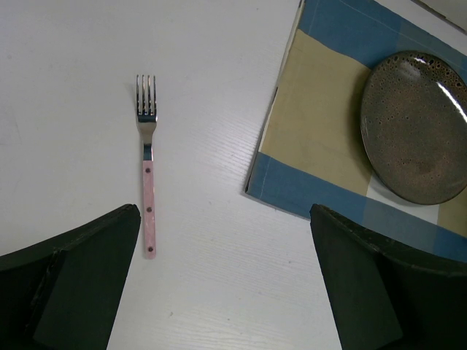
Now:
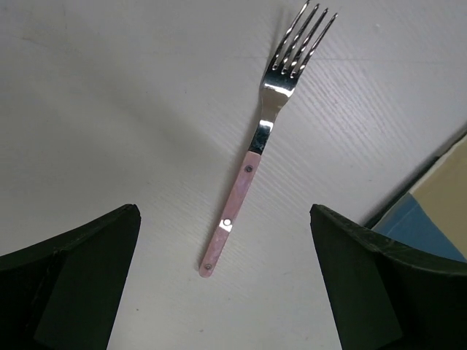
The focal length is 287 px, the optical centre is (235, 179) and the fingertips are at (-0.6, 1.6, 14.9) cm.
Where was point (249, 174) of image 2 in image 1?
[150, 173]
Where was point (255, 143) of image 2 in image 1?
[145, 155]
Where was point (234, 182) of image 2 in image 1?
[143, 182]
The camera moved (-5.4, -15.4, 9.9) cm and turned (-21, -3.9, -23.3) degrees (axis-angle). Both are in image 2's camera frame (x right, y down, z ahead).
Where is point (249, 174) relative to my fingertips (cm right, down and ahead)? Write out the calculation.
Same point in image 1: (150, 173)
Lens distortion: small
Without the rotation = (150, 173) rotated by (21, 3.9, 23.3) degrees = (196, 33)
Disparity in y = 33 - 174 = -141 px
Pixels from centre = 33 - 179 = -146 px
Depth = (focal length × move down - pixels from centre × move ahead) / disparity = (287 × (-15.4) - (-146) × 9.9) / (-141) = (-4419.8 - (-1445.4)) / (-141) = -2974.4 / (-141) = 21.1 cm
Right of the camera = (x - centre x) × depth / focal length = (249 - 235) × 21.1 / 287 = 1.0 cm
Down from the camera = (y - centre y) × depth / focal length = (174 - 179) × 21.1 / 287 = -0.4 cm
Offset = (right, down, depth) - fingertips = (1.0, -0.4, 21.1) - (-0.6, 1.6, 14.9) = (1.6, -2.0, 6.2) cm
Between the fingers? no
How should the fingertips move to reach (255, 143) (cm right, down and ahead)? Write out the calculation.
Same point in image 1: (145, 155)
Lens distortion: small
Without the rotation = (145, 155) rotated by (21, 3.9, 23.3) degrees = (197, 10)
Disparity in y = 10 - 143 = -133 px
Pixels from centre = 10 - 179 = -169 px
Depth = (focal length × move down - pixels from centre × move ahead) / disparity = (287 × (-15.4) - (-169) × 9.9) / (-133) = (-4419.8 - (-1673.1)) / (-133) = -2746.7 / (-133) = 20.7 cm
Right of the camera = (x - centre x) × depth / focal length = (255 - 235) × 20.7 / 287 = 1.4 cm
Down from the camera = (y - centre y) × depth / focal length = (143 - 179) × 20.7 / 287 = -2.6 cm
Offset = (right, down, depth) - fingertips = (1.4, -2.6, 20.7) - (-0.6, 1.6, 14.9) = (2.0, -4.2, 5.8) cm
Between the fingers? no
